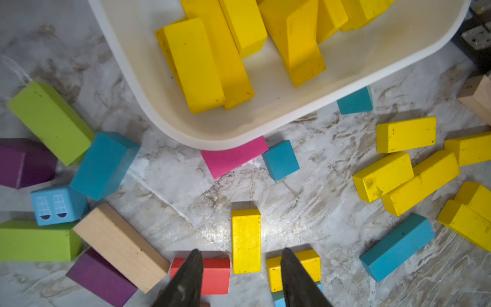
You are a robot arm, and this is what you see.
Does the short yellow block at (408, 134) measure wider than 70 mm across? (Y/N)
N
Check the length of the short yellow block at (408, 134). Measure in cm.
Around 6.4 cm long.
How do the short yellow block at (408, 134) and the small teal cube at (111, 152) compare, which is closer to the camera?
the small teal cube
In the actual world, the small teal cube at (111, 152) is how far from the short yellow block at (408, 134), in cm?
I get 28.9 cm.
